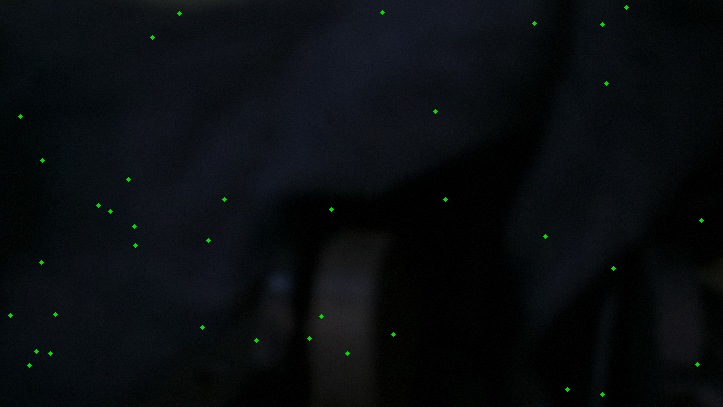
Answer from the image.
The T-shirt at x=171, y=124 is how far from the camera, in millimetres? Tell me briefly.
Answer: Around 126 mm.
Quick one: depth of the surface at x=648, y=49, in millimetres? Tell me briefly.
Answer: About 97 mm from the camera.
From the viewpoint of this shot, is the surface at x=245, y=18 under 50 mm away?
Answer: No.
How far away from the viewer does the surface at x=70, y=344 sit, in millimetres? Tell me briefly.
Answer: Somewhere near 124 mm.
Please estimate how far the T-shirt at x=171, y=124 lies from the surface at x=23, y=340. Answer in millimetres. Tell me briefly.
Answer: Best guess: 41 mm.
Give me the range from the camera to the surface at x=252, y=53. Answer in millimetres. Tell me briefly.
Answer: That's 122 mm.
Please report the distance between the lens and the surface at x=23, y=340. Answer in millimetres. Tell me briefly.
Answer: Close to 127 mm.
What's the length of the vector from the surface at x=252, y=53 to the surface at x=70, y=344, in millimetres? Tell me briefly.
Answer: Estimated: 53 mm.
